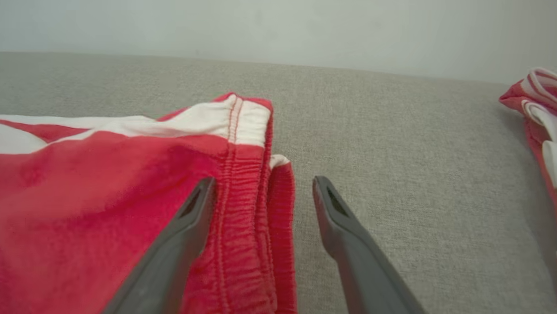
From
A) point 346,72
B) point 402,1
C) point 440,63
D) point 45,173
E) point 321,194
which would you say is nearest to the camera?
point 321,194

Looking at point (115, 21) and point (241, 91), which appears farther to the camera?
point (115, 21)

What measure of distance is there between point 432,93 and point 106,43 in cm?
56.1

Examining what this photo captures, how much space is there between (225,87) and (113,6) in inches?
13.68

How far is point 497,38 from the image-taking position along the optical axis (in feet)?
1.193

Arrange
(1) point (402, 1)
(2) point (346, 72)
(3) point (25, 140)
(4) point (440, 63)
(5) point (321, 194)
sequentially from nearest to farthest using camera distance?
1. (5) point (321, 194)
2. (3) point (25, 140)
3. (2) point (346, 72)
4. (1) point (402, 1)
5. (4) point (440, 63)

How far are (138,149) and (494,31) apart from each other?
486 millimetres

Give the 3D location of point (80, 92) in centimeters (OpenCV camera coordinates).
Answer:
(-20.3, -6.7, 24.4)

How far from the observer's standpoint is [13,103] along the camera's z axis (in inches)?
9.10

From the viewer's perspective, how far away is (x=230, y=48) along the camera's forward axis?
443 mm

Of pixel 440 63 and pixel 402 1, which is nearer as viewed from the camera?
pixel 402 1

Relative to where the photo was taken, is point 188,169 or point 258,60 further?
point 258,60

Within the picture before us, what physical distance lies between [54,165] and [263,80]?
0.640ft

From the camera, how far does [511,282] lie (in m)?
0.121

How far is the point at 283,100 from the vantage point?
233 millimetres

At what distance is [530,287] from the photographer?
11.9 centimetres

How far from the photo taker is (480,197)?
0.157 meters

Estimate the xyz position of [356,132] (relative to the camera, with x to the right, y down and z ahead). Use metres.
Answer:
(0.062, -0.019, 0.199)

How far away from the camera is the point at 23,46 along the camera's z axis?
0.504 m

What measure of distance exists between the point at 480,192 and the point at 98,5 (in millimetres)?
599

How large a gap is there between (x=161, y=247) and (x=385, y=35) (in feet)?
1.423

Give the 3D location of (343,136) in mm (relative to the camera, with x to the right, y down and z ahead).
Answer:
(51, -16, 196)

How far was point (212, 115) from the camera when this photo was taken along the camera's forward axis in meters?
0.109
